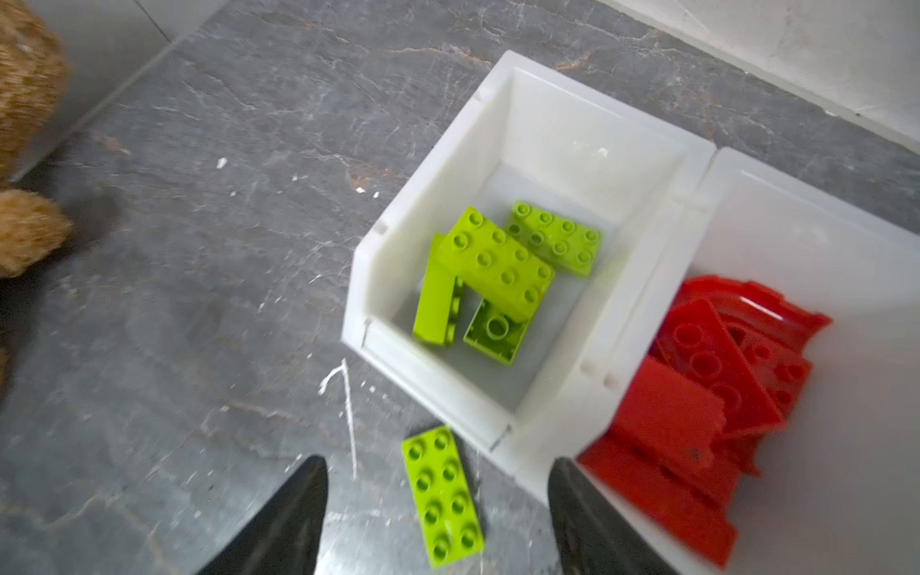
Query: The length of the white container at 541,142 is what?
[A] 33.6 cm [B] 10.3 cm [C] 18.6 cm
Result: [C] 18.6 cm
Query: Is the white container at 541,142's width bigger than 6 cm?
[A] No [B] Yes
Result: [B] Yes
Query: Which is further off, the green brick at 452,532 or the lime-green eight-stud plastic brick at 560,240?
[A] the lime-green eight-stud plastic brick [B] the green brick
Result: [A] the lime-green eight-stud plastic brick
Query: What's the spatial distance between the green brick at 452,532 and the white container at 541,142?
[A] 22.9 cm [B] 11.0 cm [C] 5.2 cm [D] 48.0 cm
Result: [A] 22.9 cm
